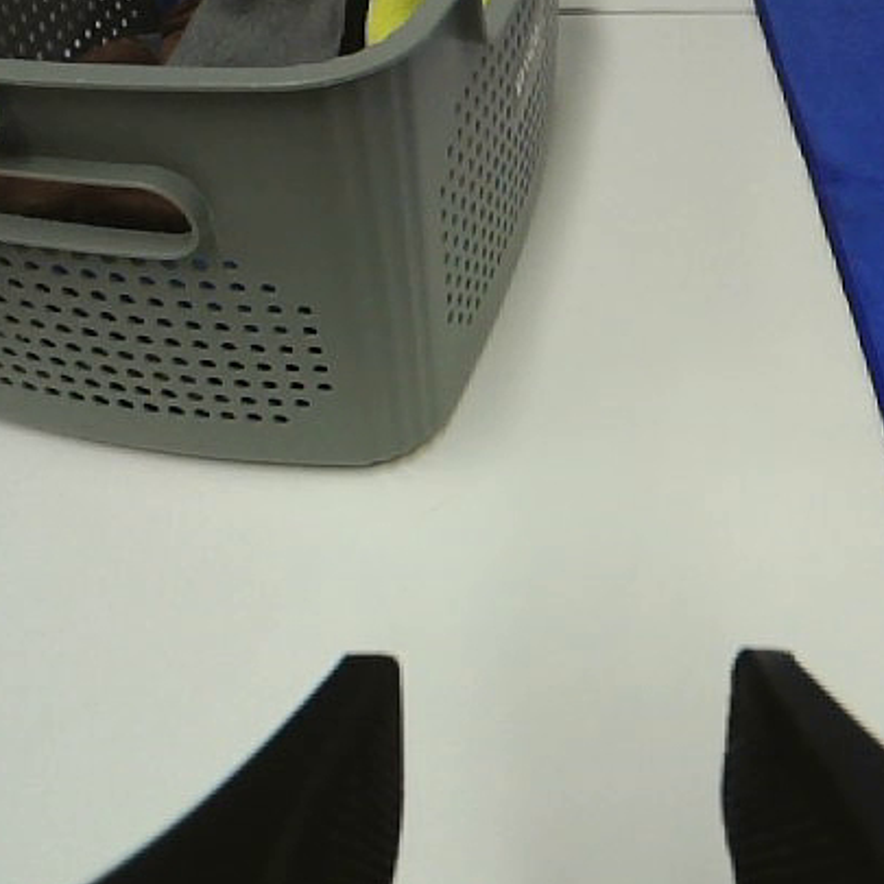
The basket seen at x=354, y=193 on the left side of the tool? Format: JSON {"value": true}
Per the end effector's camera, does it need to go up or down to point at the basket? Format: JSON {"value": "up"}
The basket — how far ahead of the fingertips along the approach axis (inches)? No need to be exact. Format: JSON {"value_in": 10}
